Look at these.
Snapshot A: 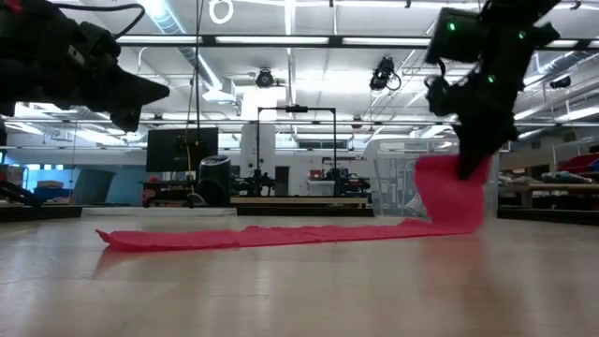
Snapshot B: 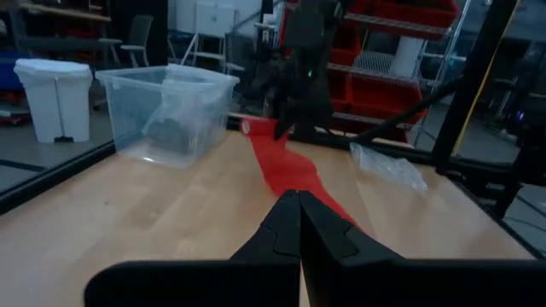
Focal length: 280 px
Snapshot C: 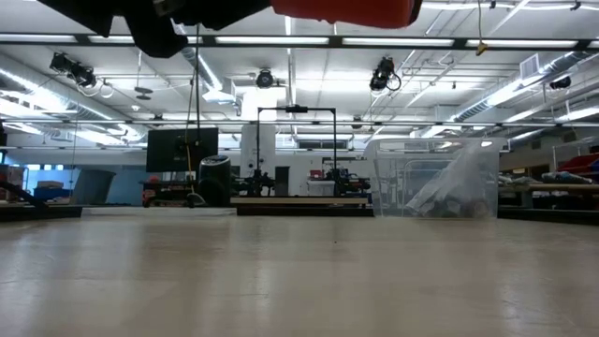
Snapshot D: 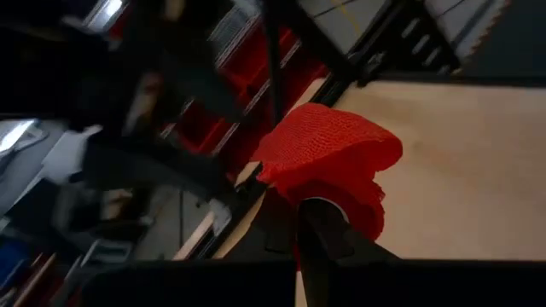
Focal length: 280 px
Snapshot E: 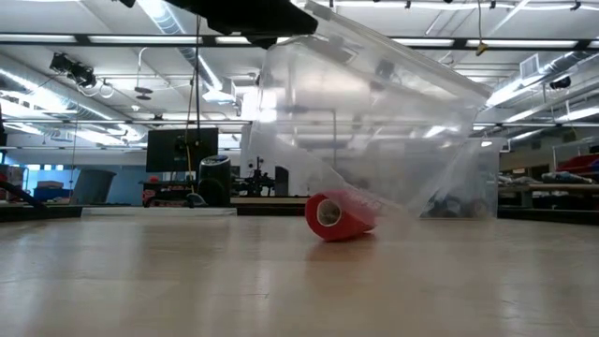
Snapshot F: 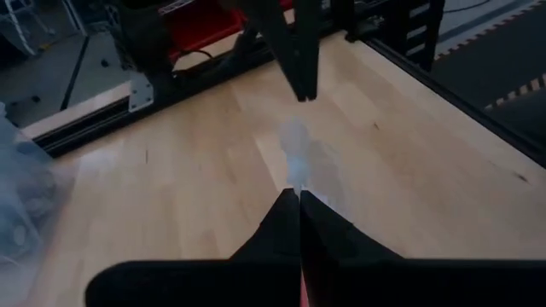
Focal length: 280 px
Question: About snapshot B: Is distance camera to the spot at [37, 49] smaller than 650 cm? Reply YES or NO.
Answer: YES

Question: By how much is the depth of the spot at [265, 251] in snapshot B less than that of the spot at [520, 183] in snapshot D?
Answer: 18 cm

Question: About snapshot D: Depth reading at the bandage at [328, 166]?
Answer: approximately 9 cm

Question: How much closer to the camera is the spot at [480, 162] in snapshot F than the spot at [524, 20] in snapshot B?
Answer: 395 cm

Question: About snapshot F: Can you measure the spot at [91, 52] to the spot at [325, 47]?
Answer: approximately 374 cm

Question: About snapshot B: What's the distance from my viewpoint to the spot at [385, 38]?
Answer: approximately 221 cm

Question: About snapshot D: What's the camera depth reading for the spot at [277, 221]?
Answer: approximately 8 cm

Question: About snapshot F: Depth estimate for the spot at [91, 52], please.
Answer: approximately 327 cm

